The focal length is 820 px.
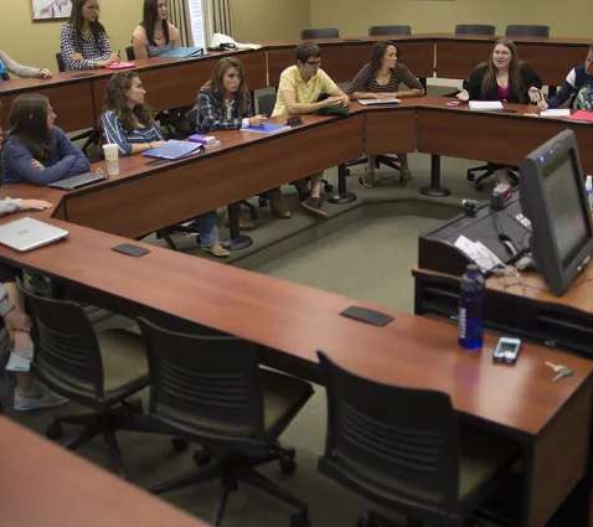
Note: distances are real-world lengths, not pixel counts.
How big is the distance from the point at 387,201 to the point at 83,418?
140 inches

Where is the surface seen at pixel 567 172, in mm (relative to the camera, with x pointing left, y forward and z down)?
(-895, 2691, -299)

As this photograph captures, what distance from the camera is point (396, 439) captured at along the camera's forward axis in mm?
2186

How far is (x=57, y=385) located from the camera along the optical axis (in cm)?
293

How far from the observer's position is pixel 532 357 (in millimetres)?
2420

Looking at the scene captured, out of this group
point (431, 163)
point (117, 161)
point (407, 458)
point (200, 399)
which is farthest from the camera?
point (431, 163)

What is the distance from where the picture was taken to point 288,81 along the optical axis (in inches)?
233

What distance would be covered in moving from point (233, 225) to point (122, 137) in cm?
93

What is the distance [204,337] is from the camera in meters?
2.44

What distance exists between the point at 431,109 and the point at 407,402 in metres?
4.25

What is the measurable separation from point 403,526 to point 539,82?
4553 millimetres

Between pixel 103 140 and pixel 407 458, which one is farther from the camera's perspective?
pixel 103 140

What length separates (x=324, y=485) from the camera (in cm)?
305

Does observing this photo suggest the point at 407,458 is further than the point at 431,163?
No

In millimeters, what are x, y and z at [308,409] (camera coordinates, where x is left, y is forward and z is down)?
(-52, 3616, 648)

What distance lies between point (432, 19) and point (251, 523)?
923cm

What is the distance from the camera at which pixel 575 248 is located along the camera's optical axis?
2636 millimetres

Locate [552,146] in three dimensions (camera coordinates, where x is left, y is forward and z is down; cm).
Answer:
(-81, 257, -37)

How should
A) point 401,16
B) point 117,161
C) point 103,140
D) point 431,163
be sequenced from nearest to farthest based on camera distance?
point 117,161, point 103,140, point 431,163, point 401,16

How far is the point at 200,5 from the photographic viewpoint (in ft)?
34.1

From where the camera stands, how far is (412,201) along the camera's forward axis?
20.6 feet

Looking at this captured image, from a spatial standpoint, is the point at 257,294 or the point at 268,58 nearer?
the point at 257,294

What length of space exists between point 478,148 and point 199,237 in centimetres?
213
